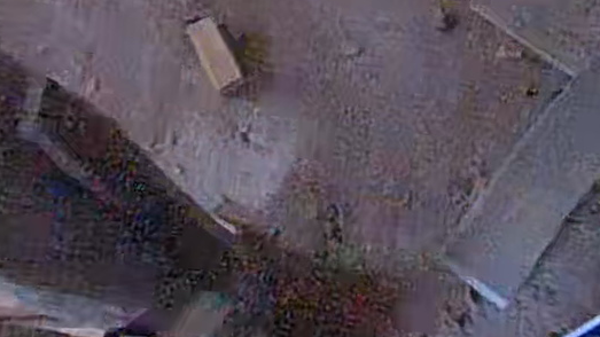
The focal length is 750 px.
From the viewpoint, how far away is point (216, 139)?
1233mm

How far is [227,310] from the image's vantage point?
35.53 inches

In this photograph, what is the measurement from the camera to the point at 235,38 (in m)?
1.270

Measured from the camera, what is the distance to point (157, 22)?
126.2 centimetres

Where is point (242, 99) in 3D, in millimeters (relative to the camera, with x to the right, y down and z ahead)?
(-92, -114, 1238)

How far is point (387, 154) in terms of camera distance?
1274 mm

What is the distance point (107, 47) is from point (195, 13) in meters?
0.152

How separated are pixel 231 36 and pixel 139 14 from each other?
15.1cm

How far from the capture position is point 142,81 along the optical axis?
1261mm

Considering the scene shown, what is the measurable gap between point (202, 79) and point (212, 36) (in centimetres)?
7.4

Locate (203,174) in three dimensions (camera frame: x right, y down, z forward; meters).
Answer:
(-0.153, 0.009, 1.230)

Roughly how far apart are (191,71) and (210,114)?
0.077 meters

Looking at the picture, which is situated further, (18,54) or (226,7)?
(226,7)

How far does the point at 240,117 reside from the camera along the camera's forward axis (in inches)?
48.87

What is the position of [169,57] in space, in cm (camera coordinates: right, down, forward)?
(-21.4, -18.4, 126.5)

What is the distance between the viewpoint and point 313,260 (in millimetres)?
1042

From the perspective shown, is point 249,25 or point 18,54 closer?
point 18,54

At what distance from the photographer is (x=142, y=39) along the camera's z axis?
1.269m

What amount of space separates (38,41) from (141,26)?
0.520 feet

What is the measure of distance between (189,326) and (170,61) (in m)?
0.527
